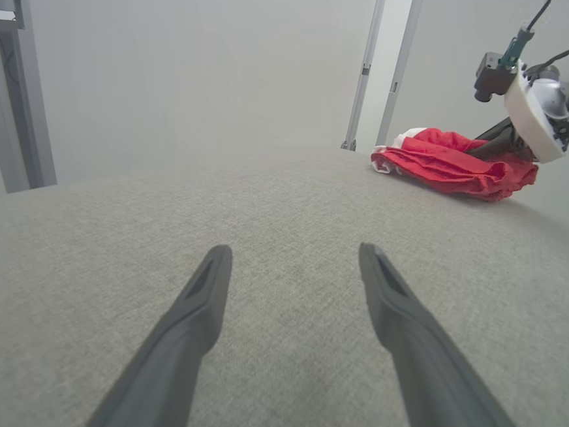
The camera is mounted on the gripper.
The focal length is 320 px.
Question: Is the garment near <444, 168> farther from the camera than pixel <276, 76>, or is it the other way around? Answer in a sentence.
Answer: My answer is pixel <276, 76>.

Question: Find the distance between the gray tabletop near <274, 197> and the garment near <444, 168>. Tell me briefly.
Answer: Best guess: 20.7 centimeters.

Question: Estimate the distance that separates pixel <533, 358> and pixel <228, 13>. Answer in a sentence.
Answer: I get 69.4 centimeters.

Question: Am I right that pixel <459, 368> is closer to the camera than pixel <232, 190>, or not?
Answer: Yes

Question: For this photo, is the gray tabletop near <274, 197> or pixel <122, 410> closer to the camera? Answer in a sentence.
Answer: Pixel <122, 410> is closer.

Question: What is the distance between pixel <205, 201> and pixel <276, 76>, measured point to point? Tell me briefly.
Answer: Estimated: 58.1 centimeters.

Question: Which is closer to the camera if you compare pixel <228, 13> and pixel <533, 358>? Answer in a sentence.
Answer: That's pixel <533, 358>.

Question: Range to pixel <205, 201>? Tell me briefly.
Answer: Around 28.5 centimeters.

